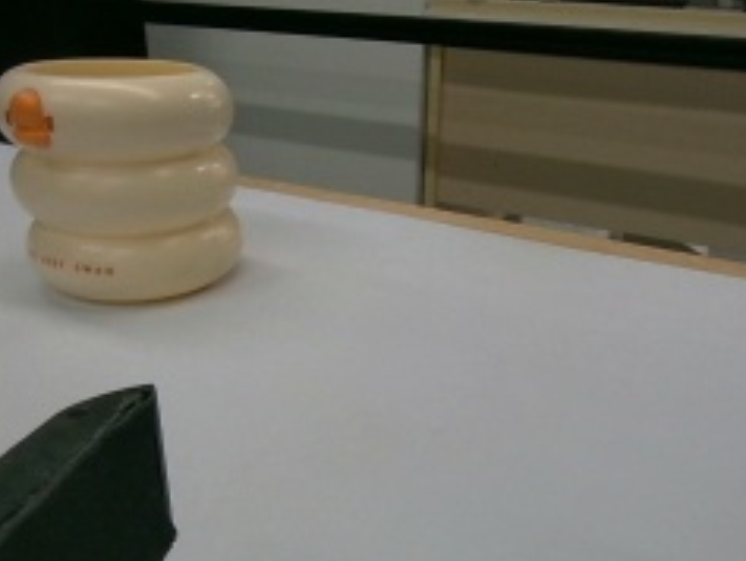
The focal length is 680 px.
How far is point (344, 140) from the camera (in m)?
1.564
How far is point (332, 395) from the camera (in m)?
0.265
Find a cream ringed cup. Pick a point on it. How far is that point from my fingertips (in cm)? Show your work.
Where the fingertips would meet: pixel (470, 420), depth ≈ 11.2 cm
Cream ringed cup: pixel (121, 178), depth ≈ 29.6 cm
Ahead = object depth - fingertip depth = 29.6 - 11.2 = 18.4 cm
Right of the fingertips ≈ -13.7 cm
Down from the fingertips ≈ -9.2 cm
Straight-line distance = √(ahead² + right² + down²) = √(18.4² + (-13.7)² + (-9.2)²) = 24.7 cm
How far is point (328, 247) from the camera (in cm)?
41.1
